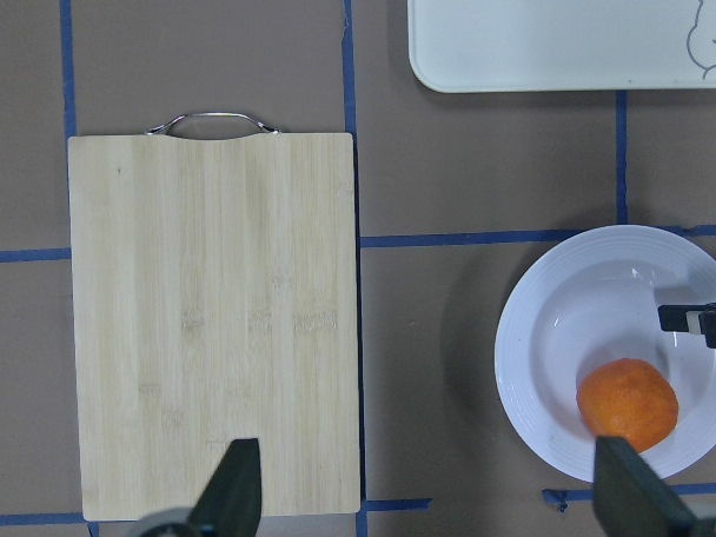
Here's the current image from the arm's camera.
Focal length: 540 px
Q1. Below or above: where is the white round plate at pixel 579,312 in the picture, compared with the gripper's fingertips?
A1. above

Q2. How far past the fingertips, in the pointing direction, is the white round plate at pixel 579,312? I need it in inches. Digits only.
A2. 12.7

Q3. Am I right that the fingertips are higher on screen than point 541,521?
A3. yes

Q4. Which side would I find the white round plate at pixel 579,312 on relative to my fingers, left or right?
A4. right

